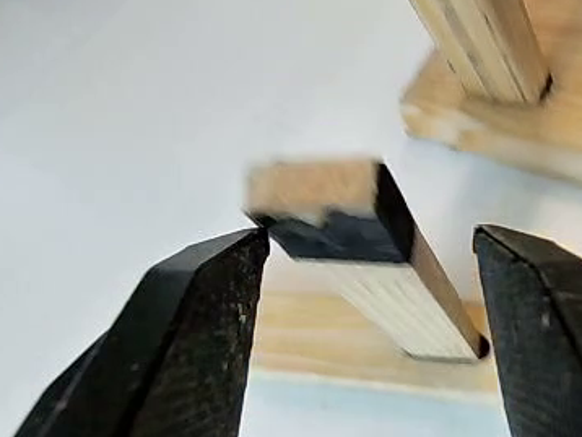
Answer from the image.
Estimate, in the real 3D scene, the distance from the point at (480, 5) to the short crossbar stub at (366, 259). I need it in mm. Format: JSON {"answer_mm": 105}
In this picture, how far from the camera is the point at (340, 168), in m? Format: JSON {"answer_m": 0.111}
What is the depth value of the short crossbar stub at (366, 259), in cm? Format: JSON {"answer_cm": 12.3}
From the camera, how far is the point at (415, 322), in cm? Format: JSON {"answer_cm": 15.3}
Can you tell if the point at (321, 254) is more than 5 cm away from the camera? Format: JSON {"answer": true}
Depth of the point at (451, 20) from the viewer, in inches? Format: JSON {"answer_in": 6.9}
